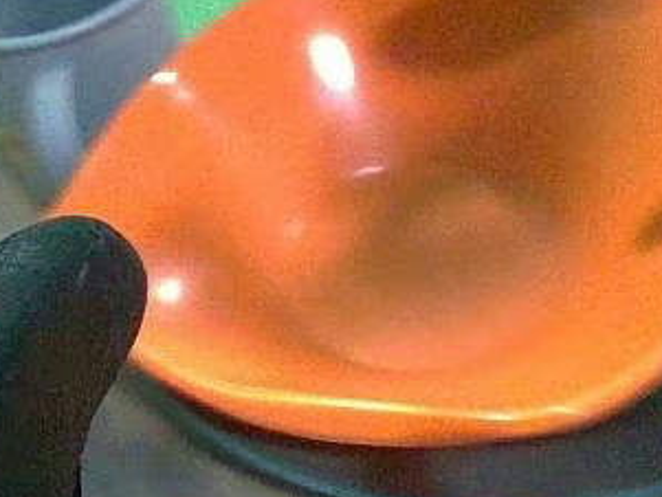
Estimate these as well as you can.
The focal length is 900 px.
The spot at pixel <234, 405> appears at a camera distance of 7.8 in.
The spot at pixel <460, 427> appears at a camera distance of 6.8 in.
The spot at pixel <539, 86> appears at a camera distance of 11.4 in.
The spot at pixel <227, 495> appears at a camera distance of 9.7 in.
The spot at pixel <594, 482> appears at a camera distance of 8.1 in.
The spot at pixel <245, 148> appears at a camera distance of 11.7 in.
